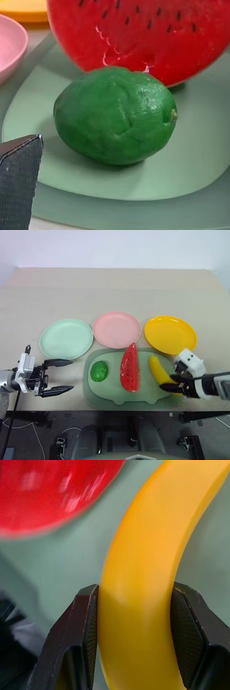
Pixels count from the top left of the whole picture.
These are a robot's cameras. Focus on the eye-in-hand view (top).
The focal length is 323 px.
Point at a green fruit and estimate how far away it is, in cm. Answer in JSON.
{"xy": [116, 116], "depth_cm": 15.6}
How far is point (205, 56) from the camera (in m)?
0.234
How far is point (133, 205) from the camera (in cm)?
16.8
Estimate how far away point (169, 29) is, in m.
0.238
